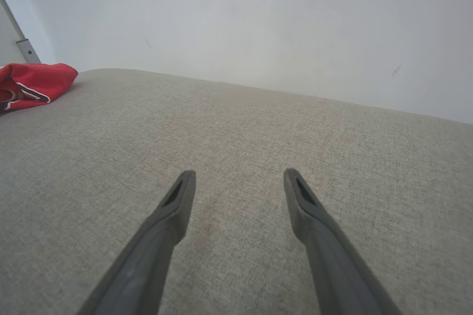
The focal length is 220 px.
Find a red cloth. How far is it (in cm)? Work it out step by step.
Position in the image: (17, 86)
Opposite edges: (5, 65), (19, 108)
Apparent size = sqrt((19 - 5)**2 + (108 - 65)**2) = 45 px
True size ~ 5.2 cm
Depth = focal length * true size / apparent size = 220 * 5.2 / 45 = 25.4 cm
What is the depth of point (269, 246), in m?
0.11
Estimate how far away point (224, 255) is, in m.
0.11
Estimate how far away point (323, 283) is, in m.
0.07
